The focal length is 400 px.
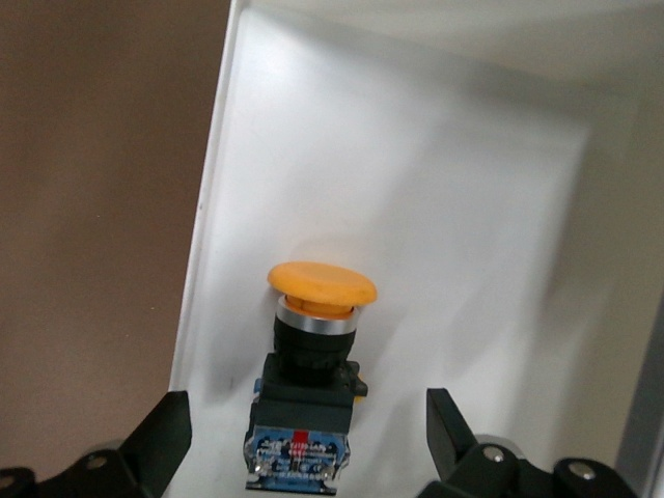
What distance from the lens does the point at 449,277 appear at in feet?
0.536

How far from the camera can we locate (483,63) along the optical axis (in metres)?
0.153

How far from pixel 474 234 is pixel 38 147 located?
1.207ft

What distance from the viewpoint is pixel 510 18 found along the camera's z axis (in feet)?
0.474

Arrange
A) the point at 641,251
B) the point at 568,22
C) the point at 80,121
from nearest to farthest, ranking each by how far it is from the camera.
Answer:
the point at 568,22
the point at 641,251
the point at 80,121

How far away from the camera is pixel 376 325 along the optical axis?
16.3 cm

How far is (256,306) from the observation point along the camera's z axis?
15.7cm

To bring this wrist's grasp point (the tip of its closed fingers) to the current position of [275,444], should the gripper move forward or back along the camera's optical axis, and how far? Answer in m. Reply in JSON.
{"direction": "back", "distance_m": 0.022}

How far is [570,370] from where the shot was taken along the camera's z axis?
0.173m

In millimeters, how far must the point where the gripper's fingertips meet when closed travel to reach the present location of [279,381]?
30

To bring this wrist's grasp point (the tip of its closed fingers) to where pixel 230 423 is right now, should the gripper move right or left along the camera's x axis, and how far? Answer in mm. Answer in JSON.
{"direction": "left", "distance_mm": 32}

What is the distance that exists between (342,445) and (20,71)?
0.393 meters

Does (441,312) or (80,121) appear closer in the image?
(441,312)

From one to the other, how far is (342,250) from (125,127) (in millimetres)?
285

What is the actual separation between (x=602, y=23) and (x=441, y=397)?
14.4cm

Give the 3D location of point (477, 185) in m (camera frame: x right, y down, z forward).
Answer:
(0.057, -0.026, 0.159)

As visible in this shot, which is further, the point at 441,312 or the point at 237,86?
the point at 441,312

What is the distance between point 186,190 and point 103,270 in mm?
105

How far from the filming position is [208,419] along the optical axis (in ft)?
0.540

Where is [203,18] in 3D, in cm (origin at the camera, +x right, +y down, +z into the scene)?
(-11.2, -19.9, 34.1)

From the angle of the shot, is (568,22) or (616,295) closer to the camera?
(568,22)

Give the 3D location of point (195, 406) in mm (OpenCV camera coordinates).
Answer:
(-57, 64, 163)

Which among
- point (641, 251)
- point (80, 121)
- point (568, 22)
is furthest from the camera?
point (80, 121)

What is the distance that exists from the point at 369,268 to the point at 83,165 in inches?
12.17

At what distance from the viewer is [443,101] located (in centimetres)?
15.4

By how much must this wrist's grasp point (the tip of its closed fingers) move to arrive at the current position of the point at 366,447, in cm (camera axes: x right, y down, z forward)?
(2.5, 2.5, 0.8)

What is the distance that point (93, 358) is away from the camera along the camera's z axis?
1.216ft
